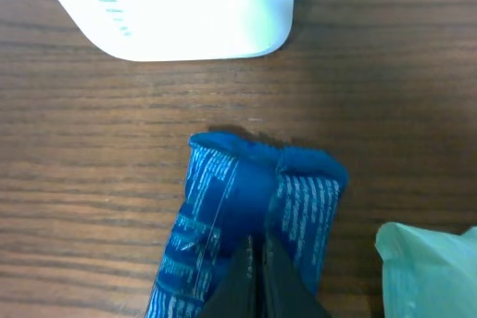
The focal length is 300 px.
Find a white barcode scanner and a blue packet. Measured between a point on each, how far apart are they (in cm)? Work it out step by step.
White barcode scanner: pixel (147, 21), depth: about 12.0 cm
Blue packet: pixel (263, 187), depth: about 10.1 cm
Gap in the image plane: about 7.8 cm
Depth gap = 12.0 - 10.1 = 1.9 cm
Straight-line distance = sqrt(gap in the image plane^2 + depth gap^2) = sqrt(7.8^2 + 1.9^2) = 8.0 cm
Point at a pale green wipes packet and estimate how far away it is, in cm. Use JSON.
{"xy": [474, 274], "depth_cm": 8.5}
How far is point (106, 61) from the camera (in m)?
0.15
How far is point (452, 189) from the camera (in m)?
0.12
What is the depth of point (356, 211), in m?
0.12
